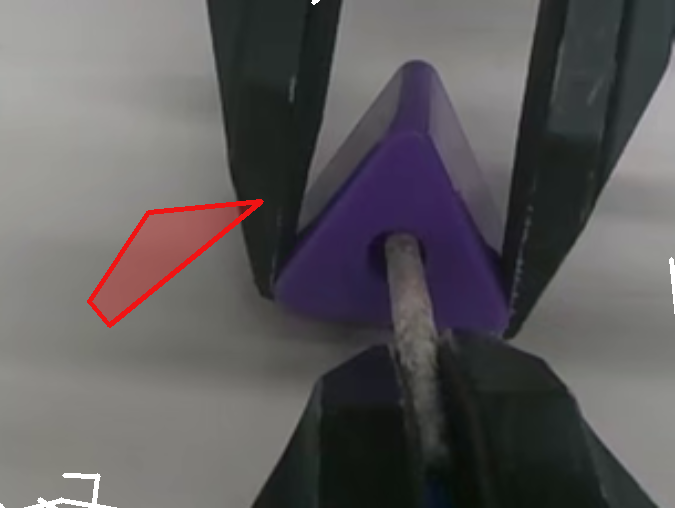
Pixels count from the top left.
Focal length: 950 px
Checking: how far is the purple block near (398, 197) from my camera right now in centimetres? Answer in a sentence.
I'd say 11.7 centimeters.
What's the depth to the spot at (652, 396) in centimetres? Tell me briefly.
Approximately 12.4 centimeters.
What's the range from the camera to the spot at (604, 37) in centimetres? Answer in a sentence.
It's 11.4 centimeters away.
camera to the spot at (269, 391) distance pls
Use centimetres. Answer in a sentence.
Its depth is about 12.2 centimeters.
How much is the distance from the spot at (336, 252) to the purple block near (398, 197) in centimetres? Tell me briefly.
Close to 1.1 centimeters.
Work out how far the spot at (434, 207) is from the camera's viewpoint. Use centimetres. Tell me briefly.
Somewhere near 11.7 centimeters.
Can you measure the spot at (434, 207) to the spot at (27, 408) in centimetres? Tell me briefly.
About 5.8 centimeters apart.
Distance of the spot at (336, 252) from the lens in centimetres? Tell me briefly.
Close to 12.2 centimeters.
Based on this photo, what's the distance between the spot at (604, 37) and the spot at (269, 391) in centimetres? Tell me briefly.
About 6.1 centimeters.
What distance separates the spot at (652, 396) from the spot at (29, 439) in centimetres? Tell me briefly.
8.0 centimeters or so.
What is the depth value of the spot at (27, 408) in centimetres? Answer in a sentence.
That's 12.0 centimeters.
